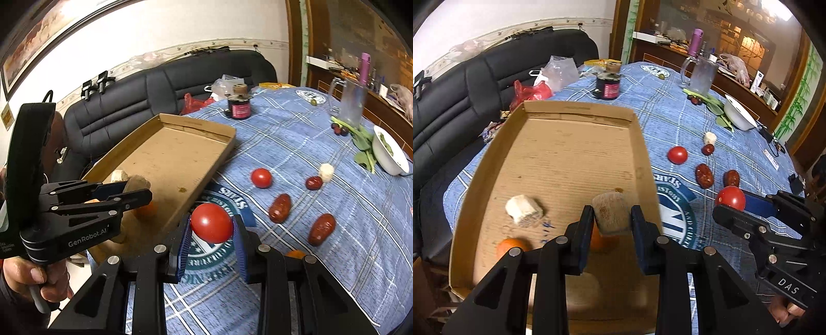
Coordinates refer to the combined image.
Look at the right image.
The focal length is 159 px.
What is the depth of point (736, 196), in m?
0.102
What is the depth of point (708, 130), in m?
0.331
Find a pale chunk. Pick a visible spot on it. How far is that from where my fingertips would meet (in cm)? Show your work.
Where the fingertips would meet: at (611, 210), depth ≈ 13.1 cm
Pale chunk: at (610, 212), depth ≈ 10.5 cm
Ahead = object depth - fingertip depth = 10.5 - 13.1 = -2.6 cm
Right of the fingertips ≈ 0.0 cm
Down from the fingertips ≈ -0.5 cm
Distance = sqrt(ahead^2 + right^2 + down^2) = sqrt((-2.6)^2 + 0.0^2 + (-0.5)^2) = 2.6 cm
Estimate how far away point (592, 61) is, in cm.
100.6
